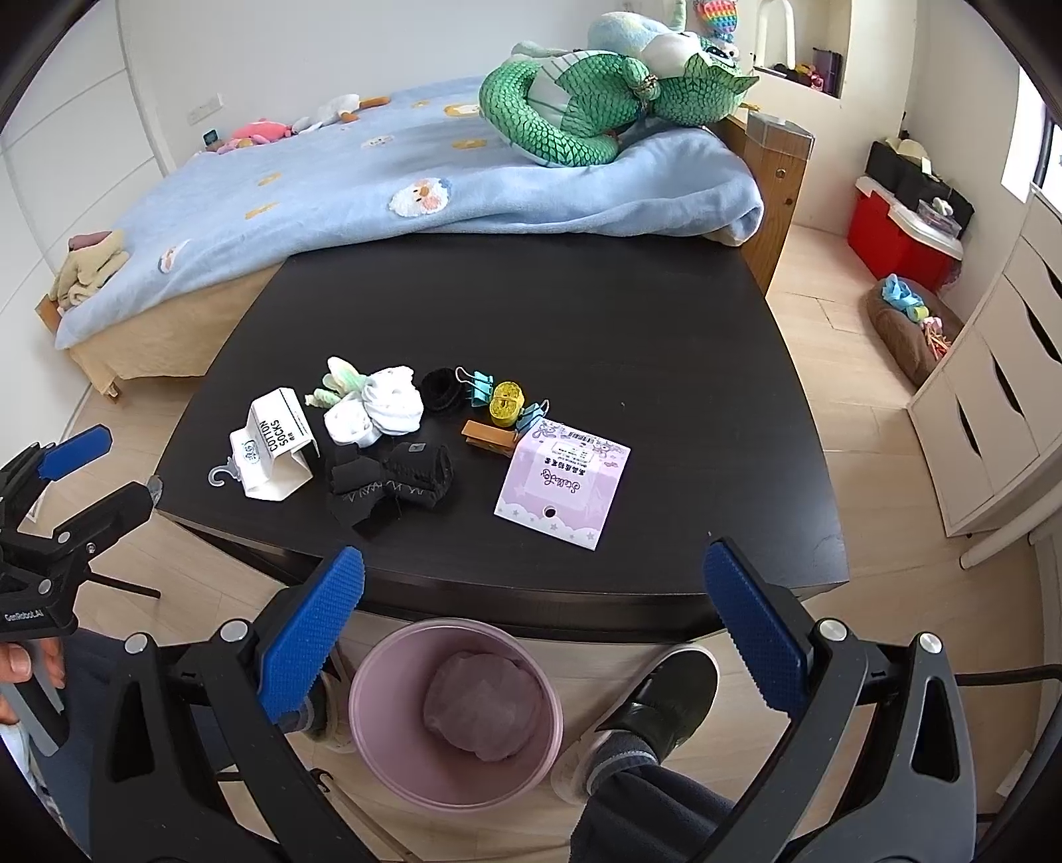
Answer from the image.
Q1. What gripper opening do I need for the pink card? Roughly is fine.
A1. approx. 6 cm

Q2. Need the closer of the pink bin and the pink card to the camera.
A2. the pink card

